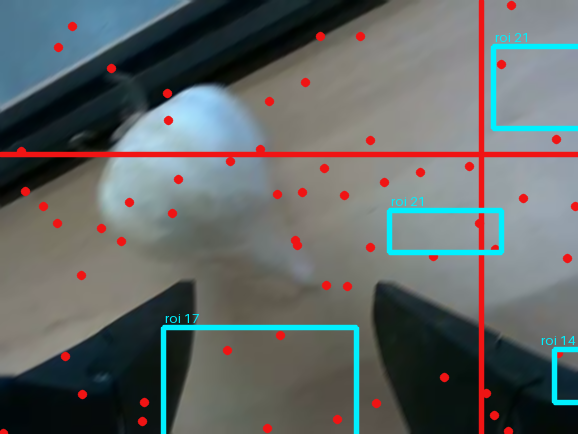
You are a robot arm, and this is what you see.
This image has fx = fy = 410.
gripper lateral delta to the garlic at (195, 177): Left: 2.0 centimeters.
